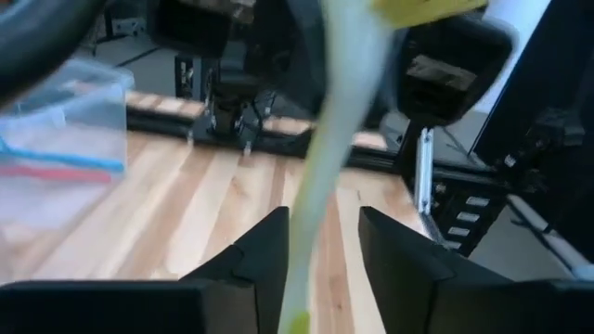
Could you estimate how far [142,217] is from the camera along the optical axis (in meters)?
0.386

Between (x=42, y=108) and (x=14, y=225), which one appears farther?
(x=42, y=108)

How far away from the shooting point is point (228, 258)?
0.067 metres

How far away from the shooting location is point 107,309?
36mm

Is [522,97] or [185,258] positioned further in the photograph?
[522,97]

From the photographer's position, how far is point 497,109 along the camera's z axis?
2358 mm

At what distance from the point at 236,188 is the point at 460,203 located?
1.481 feet

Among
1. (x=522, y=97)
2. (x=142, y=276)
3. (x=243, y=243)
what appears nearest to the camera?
(x=243, y=243)

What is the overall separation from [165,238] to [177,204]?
0.065 meters

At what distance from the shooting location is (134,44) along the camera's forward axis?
12.816 ft

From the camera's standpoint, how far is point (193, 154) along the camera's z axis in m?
0.533

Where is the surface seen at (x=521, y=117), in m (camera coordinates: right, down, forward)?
(1.601, -0.380, 2.144)

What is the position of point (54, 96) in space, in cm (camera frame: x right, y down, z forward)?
(-35.0, -10.5, 42.5)

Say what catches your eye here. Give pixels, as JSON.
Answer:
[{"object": "handle", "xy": [319, 159]}]

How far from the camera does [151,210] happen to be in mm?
400

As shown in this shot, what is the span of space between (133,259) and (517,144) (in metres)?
0.686

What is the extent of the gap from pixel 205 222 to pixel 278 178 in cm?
15.8

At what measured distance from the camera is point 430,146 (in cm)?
53.7
